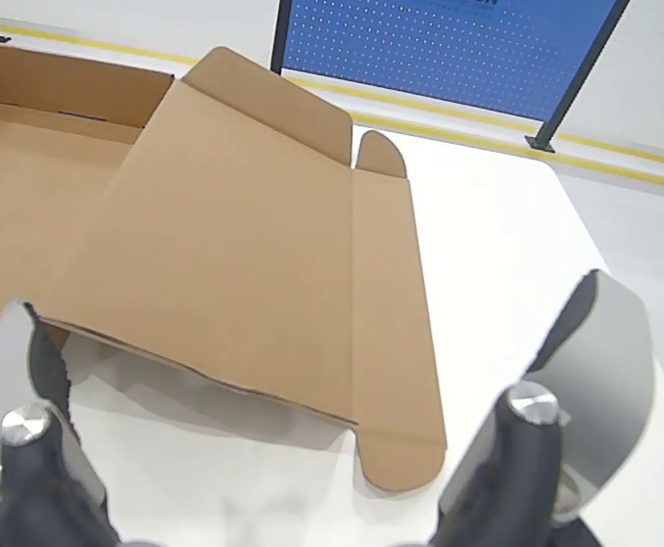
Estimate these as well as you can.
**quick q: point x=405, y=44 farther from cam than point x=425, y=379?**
Yes.

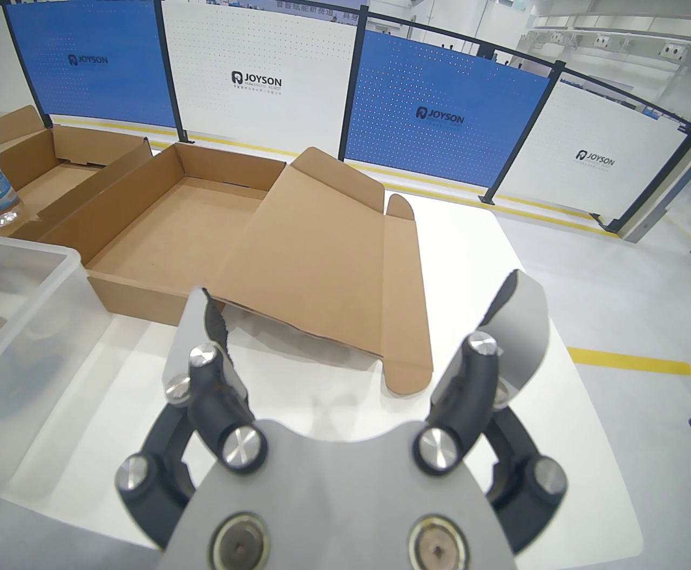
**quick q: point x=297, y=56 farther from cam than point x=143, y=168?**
Yes.

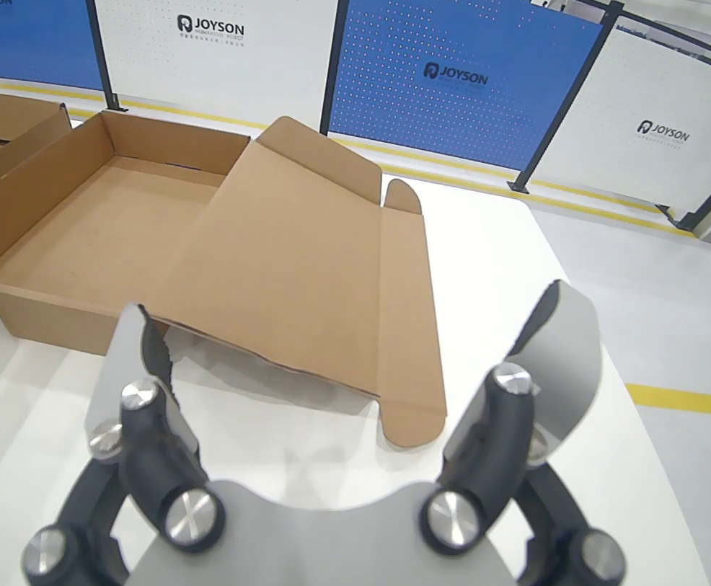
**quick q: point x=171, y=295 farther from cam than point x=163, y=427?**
Yes.

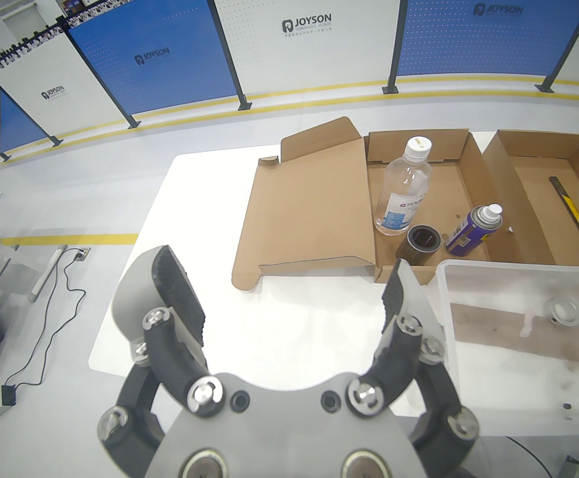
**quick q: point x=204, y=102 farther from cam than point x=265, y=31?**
Yes.

